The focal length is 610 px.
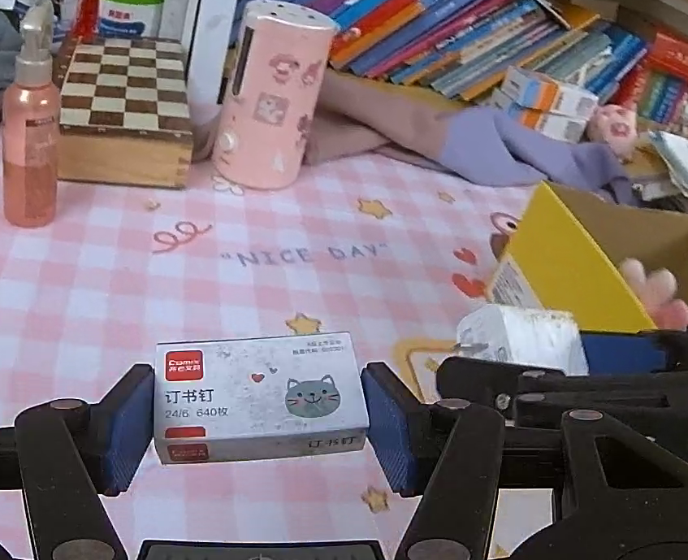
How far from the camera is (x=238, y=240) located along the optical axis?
1.617ft

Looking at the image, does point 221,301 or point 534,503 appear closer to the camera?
point 534,503

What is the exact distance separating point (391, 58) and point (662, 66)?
1.618 ft

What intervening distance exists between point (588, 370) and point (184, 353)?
17.9 cm

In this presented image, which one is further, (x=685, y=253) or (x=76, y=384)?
(x=685, y=253)

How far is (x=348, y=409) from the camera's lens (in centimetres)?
14.0

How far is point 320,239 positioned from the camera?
529 millimetres

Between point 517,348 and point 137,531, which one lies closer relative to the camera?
point 517,348

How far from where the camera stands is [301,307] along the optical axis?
1.483 feet

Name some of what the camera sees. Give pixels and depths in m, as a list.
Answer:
- staple box (261, 398): 0.139 m
- pink checked tablecloth (67, 286): 0.390 m

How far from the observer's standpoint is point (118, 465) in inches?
3.96

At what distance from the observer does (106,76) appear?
0.564 m

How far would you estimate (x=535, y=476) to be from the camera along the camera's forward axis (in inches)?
3.78

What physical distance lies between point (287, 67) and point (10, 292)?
29.0cm

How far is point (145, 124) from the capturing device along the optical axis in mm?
501

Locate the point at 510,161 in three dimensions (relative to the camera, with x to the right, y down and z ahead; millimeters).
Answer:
(216, -147, 748)

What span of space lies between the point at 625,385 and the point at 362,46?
70.2 centimetres

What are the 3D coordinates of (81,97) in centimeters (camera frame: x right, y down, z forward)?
(-24.3, -16.9, 51.0)
